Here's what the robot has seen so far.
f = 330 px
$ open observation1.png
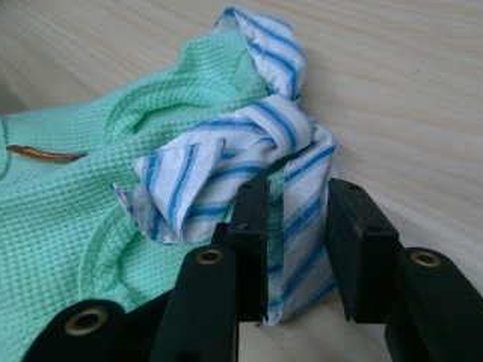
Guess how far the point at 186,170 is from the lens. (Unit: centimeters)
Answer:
10.5cm
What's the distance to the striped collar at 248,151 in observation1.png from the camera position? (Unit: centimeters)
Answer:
11.1cm
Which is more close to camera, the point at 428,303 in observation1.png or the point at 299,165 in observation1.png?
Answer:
The point at 428,303 in observation1.png
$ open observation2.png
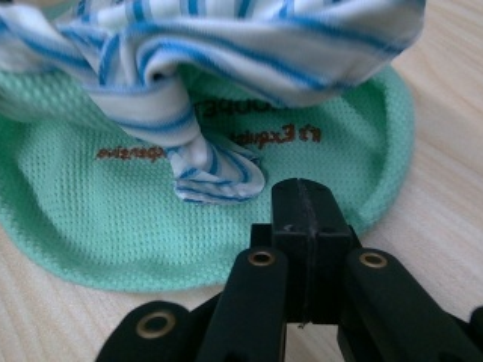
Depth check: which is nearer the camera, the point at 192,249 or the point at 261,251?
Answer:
The point at 261,251
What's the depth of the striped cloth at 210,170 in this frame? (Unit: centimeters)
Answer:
9.8cm
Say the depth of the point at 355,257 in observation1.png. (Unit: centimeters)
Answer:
7.4cm
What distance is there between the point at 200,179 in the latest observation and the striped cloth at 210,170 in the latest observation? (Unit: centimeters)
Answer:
0.5cm
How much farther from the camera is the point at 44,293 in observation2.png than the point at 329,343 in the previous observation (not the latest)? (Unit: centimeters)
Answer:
2.3cm
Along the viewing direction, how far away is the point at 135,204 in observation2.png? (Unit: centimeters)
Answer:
11.1cm
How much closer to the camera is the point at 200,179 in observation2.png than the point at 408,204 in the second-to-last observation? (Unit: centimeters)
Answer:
2.3cm
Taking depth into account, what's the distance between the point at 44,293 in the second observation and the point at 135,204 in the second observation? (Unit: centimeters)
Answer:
5.8cm
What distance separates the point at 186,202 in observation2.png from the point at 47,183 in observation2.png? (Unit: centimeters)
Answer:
6.6cm
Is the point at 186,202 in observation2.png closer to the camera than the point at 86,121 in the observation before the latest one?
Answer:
Yes
